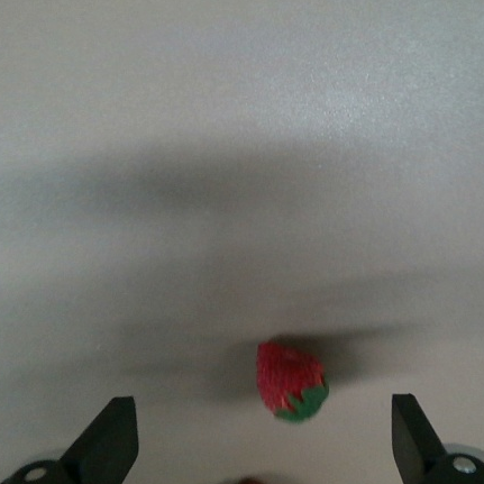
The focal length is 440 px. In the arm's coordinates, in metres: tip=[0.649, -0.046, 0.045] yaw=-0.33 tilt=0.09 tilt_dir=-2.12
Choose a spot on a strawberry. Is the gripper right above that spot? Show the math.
Strawberry: pixel (289, 374)
Going straight down, the gripper lands at: (271, 353)
Offset right in the picture ≈ 0.008 m
Offset up in the picture ≈ -0.005 m
Picture right, in the arm's axes = (cos(yaw), sin(yaw)) = (cos(-0.33), sin(-0.33)) = (0.946, -0.324)
Picture up, in the arm's axes = (-sin(yaw), cos(yaw)) = (0.324, 0.946)
Move = offset right × picture right + offset up × picture up = 0.008 × (0.946, -0.324) + (-0.005) × (0.324, 0.946) = (0.006, -0.007) m
New position = tip + move = (0.649, -0.046) + (0.006, -0.007) = (0.655, -0.053) m
Length of the move = √(0.006² + (-0.007)²) = 0.009 m
Lined up (within 0.02 m)? 0.009 < 0.02, so yes
